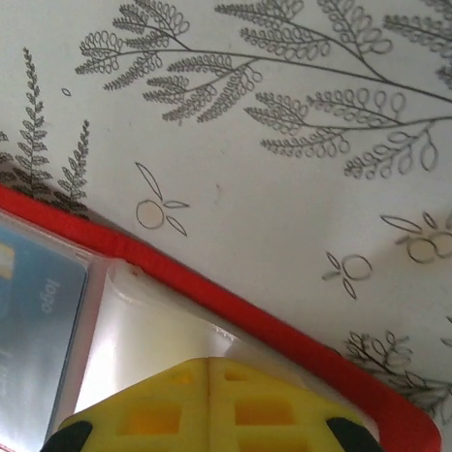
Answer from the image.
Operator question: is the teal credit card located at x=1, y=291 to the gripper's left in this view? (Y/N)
Y
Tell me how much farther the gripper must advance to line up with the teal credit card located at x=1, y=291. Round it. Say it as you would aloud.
three centimetres
